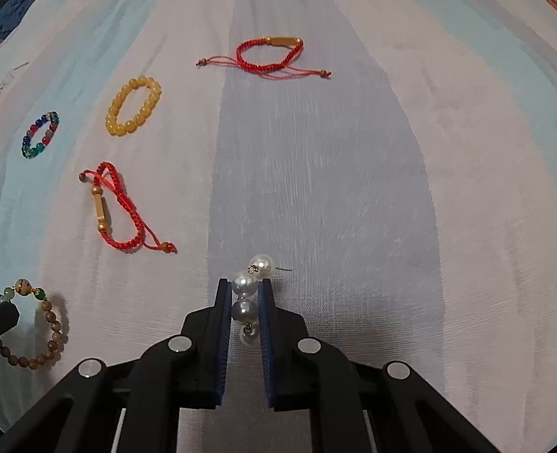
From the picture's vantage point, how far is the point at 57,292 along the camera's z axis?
0.168 meters

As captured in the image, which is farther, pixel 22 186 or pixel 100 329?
pixel 22 186

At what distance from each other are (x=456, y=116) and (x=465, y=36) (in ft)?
0.644

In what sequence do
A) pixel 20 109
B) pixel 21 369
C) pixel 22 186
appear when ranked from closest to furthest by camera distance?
1. pixel 21 369
2. pixel 22 186
3. pixel 20 109

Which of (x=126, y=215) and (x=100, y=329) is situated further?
(x=126, y=215)

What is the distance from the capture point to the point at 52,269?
0.175 meters

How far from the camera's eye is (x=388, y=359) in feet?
0.476

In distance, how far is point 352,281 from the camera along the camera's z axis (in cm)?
16.4

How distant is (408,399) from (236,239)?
138mm

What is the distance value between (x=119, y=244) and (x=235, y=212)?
0.266 feet

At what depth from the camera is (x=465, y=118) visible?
20.5 cm

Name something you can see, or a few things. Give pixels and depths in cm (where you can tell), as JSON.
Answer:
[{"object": "wooden bead bracelet", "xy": [44, 333]}, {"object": "pearl earring", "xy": [246, 285], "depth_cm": 12.1}]

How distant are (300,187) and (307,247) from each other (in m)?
0.041

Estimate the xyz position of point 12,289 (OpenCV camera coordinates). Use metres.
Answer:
(-0.172, 0.044, 0.126)

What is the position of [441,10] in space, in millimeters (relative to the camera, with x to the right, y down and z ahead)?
(269, -329, 304)

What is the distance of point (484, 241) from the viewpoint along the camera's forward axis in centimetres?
16.5

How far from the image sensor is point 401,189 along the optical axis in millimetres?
183

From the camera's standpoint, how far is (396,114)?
0.209 meters
